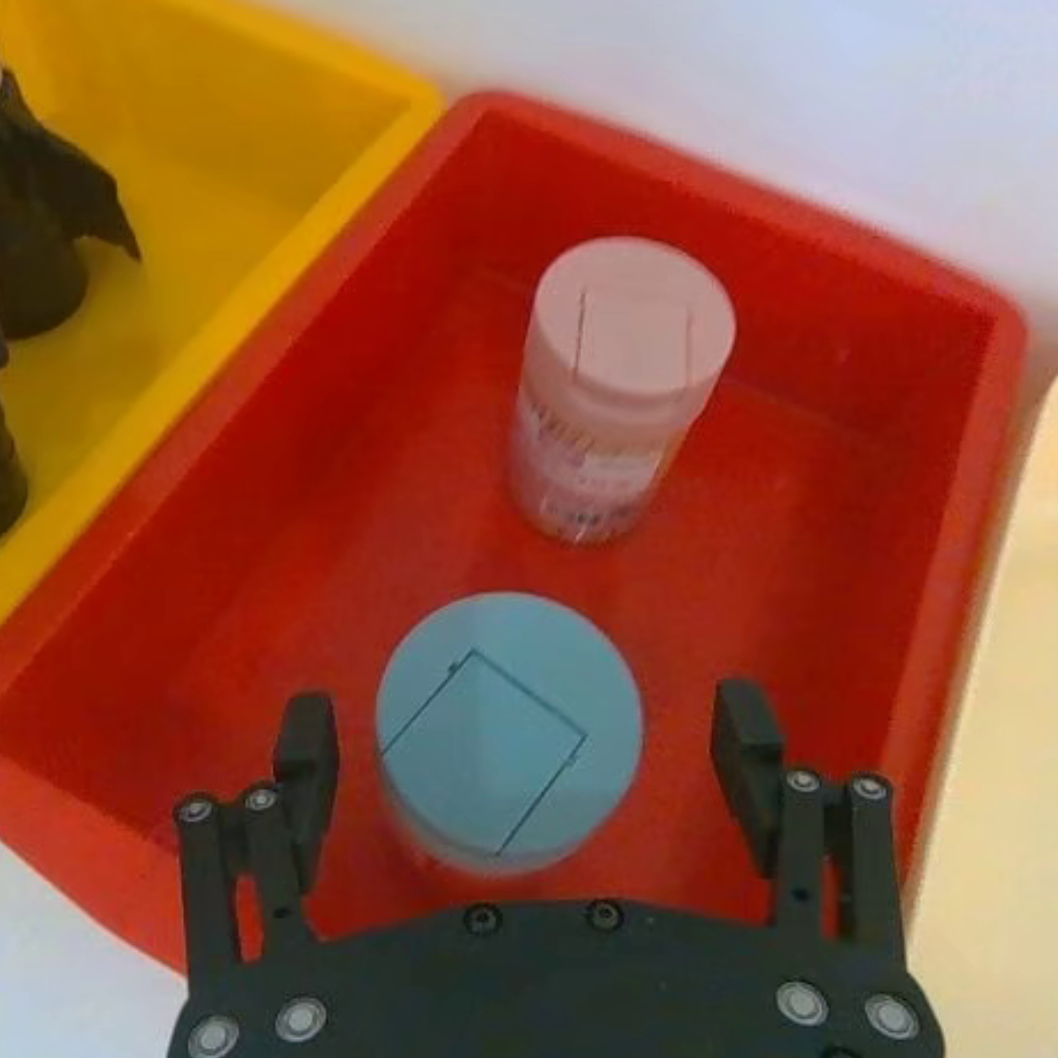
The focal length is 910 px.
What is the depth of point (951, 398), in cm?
25.6
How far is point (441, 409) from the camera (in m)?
0.302
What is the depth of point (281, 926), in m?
0.120
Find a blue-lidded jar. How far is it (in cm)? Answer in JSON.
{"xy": [508, 733], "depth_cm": 16.5}
